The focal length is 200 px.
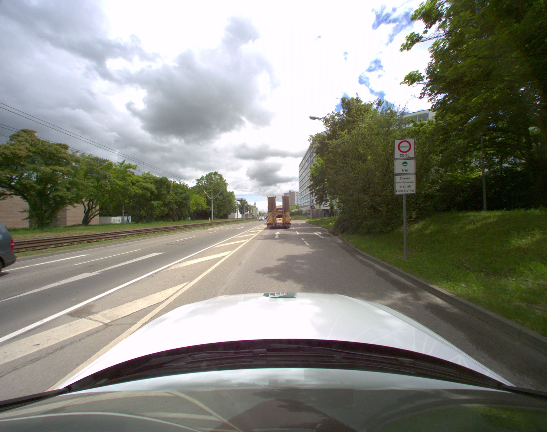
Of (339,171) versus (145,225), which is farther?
(145,225)

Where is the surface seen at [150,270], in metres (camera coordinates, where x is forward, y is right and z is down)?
(5.75, -3.58, 1.55)

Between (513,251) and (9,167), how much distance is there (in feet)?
91.3

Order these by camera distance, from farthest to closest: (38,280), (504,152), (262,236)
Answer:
(504,152) → (262,236) → (38,280)

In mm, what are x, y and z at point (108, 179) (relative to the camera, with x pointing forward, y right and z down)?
(22762, -18734, -3861)

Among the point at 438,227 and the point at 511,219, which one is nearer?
the point at 511,219

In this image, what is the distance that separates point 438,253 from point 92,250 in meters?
14.4

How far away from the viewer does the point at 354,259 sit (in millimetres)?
7030

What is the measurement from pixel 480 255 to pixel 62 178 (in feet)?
88.6

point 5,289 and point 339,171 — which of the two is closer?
point 5,289

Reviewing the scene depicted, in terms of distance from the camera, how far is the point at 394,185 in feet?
20.7

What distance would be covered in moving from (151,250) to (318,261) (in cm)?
751

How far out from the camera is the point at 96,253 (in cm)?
893

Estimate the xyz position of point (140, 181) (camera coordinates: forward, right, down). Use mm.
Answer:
(29744, -19958, -4759)

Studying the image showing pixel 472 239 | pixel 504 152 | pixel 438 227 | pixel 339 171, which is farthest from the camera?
pixel 504 152

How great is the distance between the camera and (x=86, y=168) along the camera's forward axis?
21.8 meters

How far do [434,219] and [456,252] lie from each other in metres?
4.16

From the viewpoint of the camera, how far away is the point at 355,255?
25.0 ft

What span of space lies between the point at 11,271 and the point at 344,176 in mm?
13237

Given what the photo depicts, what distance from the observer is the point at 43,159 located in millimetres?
17490

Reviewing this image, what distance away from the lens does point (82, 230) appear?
1993 centimetres

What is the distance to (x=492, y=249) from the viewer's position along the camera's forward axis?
5.26 meters

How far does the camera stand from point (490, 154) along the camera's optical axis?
17434 millimetres
